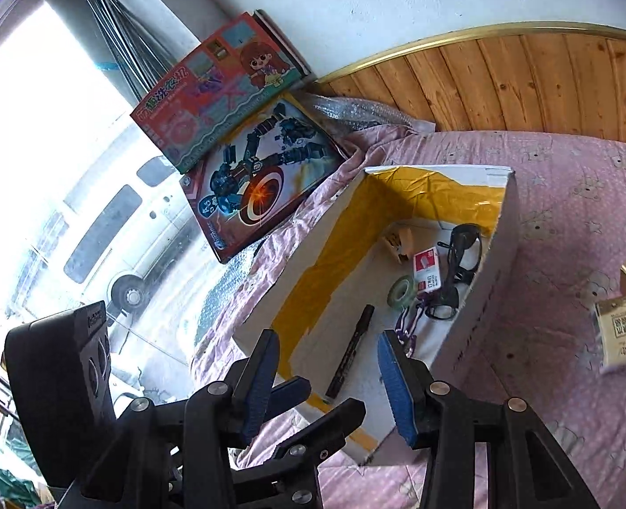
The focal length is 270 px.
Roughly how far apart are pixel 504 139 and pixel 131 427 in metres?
0.635

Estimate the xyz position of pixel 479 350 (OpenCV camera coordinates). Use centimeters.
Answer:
(17.1, 9.8, 23.1)

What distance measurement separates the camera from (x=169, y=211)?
13.115 feet

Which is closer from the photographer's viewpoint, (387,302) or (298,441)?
(298,441)

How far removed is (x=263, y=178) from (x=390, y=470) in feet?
2.209

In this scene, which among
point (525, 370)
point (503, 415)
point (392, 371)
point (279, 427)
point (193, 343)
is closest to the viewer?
point (503, 415)

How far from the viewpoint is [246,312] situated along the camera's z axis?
534 millimetres

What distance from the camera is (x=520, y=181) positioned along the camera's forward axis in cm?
33.6

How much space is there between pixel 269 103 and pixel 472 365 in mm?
789

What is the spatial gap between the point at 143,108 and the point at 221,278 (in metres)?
0.582

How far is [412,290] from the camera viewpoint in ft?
1.036

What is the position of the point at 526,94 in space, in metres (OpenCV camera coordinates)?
(0.405, -0.320, 0.336)

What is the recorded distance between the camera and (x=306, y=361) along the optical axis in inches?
14.28

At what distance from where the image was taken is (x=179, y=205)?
13.322ft

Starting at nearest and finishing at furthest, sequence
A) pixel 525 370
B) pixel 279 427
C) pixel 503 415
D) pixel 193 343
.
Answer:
pixel 503 415, pixel 525 370, pixel 279 427, pixel 193 343

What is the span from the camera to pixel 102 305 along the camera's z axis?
0.365 ft

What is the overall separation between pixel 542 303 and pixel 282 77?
80.7cm

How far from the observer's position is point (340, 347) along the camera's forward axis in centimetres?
35.0

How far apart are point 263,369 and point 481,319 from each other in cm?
19.8

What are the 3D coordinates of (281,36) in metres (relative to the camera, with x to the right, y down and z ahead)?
(-0.101, -0.640, 0.604)

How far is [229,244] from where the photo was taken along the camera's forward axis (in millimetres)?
704

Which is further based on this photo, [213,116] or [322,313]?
[213,116]

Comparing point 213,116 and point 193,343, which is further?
point 213,116
